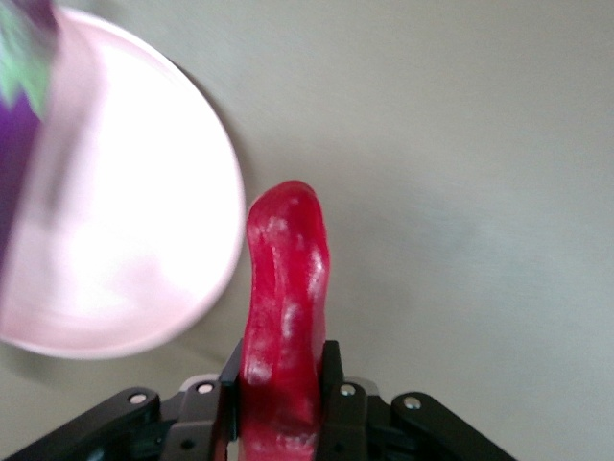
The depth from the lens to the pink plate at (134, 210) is 22.9cm.
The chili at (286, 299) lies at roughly 11.8cm from the camera.
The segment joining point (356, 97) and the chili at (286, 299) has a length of 15.7cm.
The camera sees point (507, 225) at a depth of 25.9cm.
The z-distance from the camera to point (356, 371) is 28.0cm.
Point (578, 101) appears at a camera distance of 24.1cm.
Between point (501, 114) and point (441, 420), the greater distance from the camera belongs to point (501, 114).
